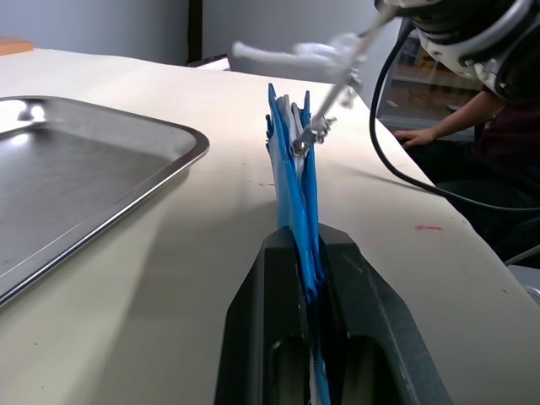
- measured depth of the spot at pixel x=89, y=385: 11.6 cm
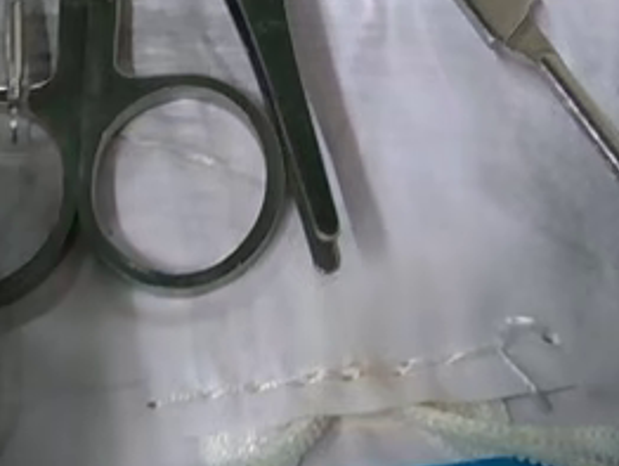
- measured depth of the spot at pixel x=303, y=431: 9.1 cm
